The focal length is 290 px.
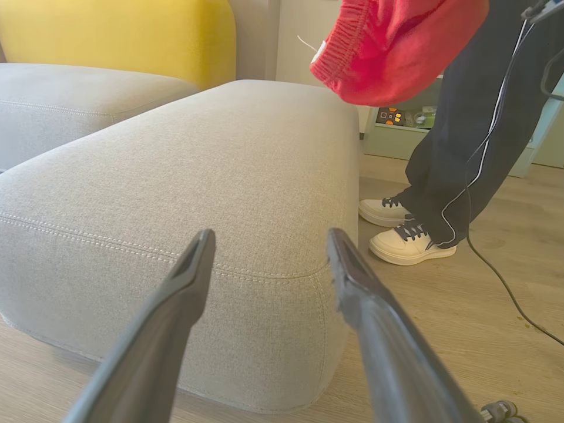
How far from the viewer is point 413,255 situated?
2.831ft

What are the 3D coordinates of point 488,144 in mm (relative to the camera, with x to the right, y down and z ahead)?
(447, -146, 614)

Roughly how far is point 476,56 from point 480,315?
24.12 inches

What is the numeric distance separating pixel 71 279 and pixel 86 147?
9.26 inches

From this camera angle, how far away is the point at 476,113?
2.028ft

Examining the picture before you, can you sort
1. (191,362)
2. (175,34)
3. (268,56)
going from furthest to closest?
(268,56) → (175,34) → (191,362)

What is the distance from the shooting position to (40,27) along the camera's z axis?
3.662ft

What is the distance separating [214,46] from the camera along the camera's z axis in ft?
3.67

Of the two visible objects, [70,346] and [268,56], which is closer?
[70,346]

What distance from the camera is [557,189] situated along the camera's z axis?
1.44 m

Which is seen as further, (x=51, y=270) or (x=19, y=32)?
(x=19, y=32)

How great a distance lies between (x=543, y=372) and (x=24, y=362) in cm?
105.1

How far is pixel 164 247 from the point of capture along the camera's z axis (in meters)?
0.32

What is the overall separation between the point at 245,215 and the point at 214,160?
0.14m

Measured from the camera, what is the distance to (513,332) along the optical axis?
0.69 meters

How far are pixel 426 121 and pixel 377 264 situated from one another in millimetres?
1062

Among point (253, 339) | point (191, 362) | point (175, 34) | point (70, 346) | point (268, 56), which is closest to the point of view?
point (253, 339)

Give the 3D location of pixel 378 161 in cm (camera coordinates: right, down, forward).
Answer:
(53.2, -28.0, 160.1)

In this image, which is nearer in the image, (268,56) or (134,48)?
(134,48)

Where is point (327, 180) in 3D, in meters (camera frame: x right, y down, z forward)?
(0.072, -0.050, 0.461)

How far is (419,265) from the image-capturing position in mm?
879

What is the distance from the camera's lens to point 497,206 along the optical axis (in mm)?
1219

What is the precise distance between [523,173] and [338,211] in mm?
1663
